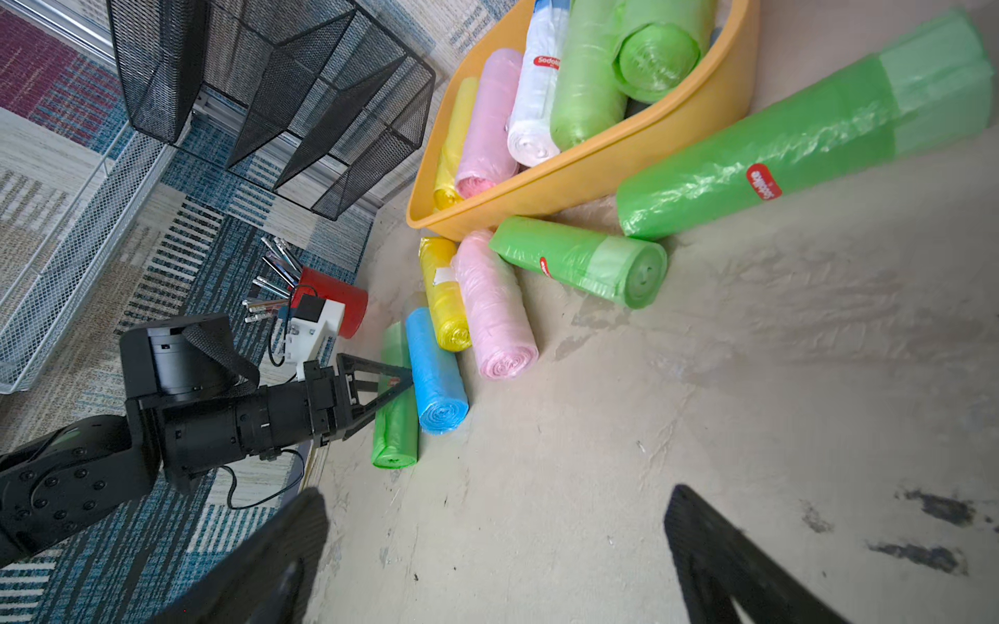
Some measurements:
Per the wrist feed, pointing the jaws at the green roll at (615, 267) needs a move up.
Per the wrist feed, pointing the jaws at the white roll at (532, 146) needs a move up.
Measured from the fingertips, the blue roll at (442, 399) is 0.234 m away.
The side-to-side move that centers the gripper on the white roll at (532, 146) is 0.029 m right.
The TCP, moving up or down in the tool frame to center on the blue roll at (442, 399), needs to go 0.125 m down.
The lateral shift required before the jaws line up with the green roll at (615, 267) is 0.074 m right.
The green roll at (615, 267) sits 0.218 m from the camera.
